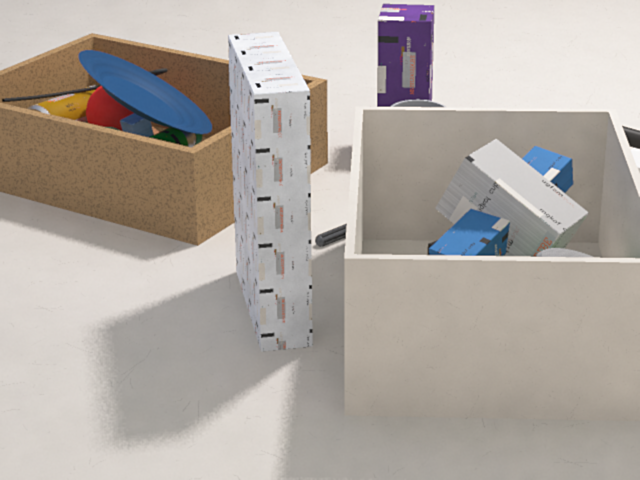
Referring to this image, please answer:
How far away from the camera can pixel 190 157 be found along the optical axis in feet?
5.717

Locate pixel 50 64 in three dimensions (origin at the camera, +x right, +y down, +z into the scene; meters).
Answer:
(-0.376, -0.245, 2.076)

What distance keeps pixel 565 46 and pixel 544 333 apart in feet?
3.824

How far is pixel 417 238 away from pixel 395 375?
1.293 ft

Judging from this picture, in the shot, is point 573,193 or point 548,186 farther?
point 573,193

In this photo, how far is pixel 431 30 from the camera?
1.940 metres

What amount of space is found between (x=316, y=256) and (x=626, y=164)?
1.278 feet

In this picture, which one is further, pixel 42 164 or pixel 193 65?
pixel 193 65

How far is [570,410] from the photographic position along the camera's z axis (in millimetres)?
1429

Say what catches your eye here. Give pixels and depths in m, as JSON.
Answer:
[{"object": "cube", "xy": [137, 125], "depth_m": 1.887}, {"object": "plate", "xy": [144, 93], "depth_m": 1.956}]

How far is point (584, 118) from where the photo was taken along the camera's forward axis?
1715mm

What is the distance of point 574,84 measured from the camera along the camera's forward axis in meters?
2.299

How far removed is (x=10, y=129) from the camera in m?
1.886

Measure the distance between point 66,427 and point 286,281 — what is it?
269mm

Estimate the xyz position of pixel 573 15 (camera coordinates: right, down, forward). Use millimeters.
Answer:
(447, -396, 2625)

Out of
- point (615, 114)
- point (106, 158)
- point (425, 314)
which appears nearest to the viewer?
point (425, 314)

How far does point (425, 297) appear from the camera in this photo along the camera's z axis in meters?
1.384

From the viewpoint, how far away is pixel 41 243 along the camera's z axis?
1.799 meters
